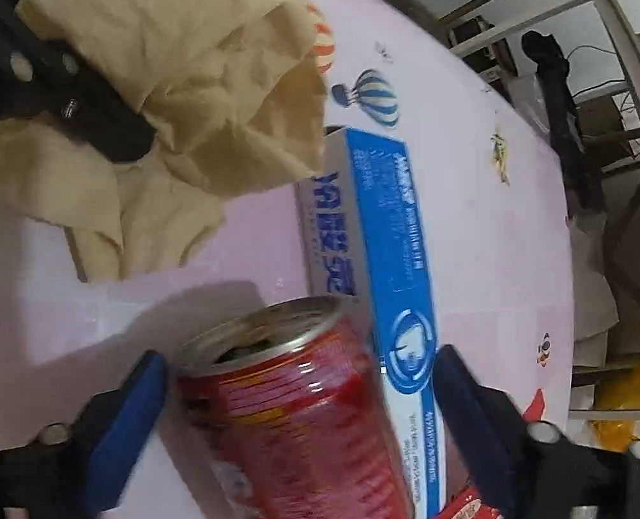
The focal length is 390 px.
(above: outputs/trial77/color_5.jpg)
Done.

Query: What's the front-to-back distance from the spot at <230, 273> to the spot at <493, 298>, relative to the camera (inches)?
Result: Something like 6.1 inches.
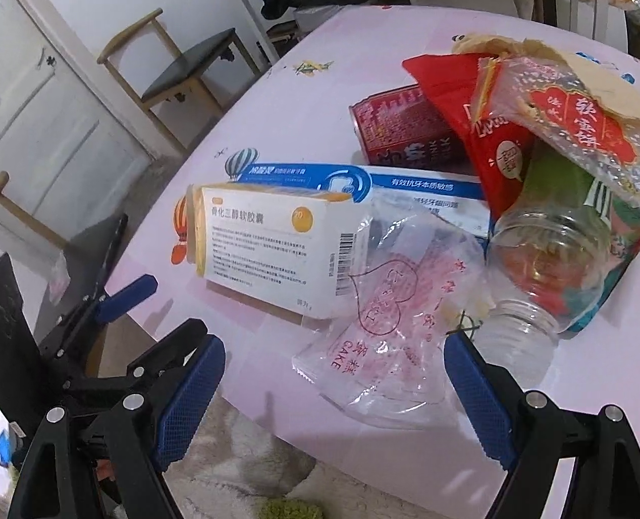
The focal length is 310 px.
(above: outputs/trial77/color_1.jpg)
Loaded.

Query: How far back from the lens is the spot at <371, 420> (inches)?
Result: Its depth is about 6.3 inches.
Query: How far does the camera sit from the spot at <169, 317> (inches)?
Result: Approximately 10.0 inches.
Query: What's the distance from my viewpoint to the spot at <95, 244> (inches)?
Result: Around 19.7 inches.
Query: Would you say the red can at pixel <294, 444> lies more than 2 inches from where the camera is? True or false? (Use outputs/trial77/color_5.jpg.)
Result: True.
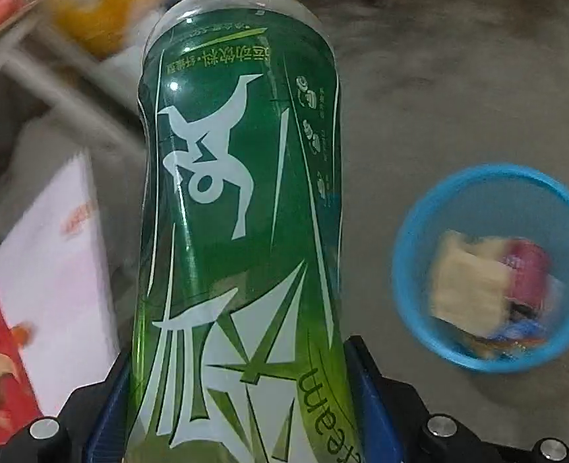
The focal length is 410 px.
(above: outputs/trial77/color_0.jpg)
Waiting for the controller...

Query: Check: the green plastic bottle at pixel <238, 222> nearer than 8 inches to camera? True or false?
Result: True.
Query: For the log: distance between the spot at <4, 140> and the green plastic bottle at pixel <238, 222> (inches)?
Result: Roughly 76.5 inches in a straight line.
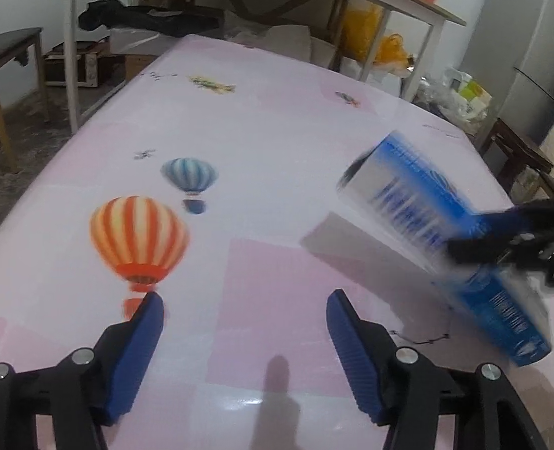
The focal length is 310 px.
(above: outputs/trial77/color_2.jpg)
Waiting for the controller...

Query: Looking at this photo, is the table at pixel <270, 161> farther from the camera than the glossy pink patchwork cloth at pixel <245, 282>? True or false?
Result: True.
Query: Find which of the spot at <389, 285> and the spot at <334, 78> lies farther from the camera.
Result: The spot at <334, 78> is the more distant one.
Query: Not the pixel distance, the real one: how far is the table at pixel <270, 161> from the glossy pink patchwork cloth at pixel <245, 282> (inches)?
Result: 5.1 inches or so.
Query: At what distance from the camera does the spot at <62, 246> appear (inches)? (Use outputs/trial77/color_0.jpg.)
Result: 16.8 inches, roughly.
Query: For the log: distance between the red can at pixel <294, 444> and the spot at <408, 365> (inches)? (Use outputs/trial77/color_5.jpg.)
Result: Roughly 3.4 inches in a straight line.
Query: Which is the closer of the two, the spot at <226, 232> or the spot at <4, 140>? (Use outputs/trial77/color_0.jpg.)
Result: The spot at <226, 232>, it seems.
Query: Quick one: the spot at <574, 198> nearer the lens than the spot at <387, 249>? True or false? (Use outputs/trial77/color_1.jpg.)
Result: True.
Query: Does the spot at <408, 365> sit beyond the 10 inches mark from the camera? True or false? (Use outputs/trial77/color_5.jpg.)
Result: False.
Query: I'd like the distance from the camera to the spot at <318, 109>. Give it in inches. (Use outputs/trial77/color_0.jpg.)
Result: 4.2 inches or so.
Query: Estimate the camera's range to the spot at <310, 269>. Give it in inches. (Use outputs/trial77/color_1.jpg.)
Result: 6.8 inches from the camera.
